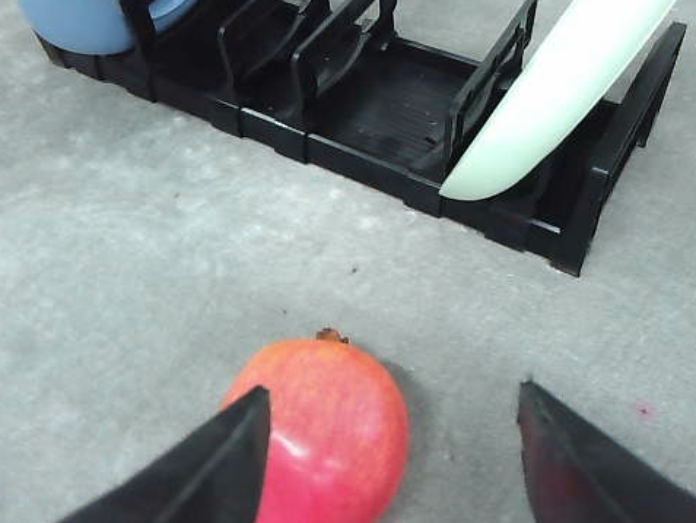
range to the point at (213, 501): 3.7 inches
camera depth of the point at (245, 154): 16.5 inches
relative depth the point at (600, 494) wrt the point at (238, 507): -0.9 inches
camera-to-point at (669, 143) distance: 15.2 inches
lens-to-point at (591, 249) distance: 13.8 inches
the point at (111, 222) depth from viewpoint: 15.6 inches
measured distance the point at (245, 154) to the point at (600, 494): 14.3 inches
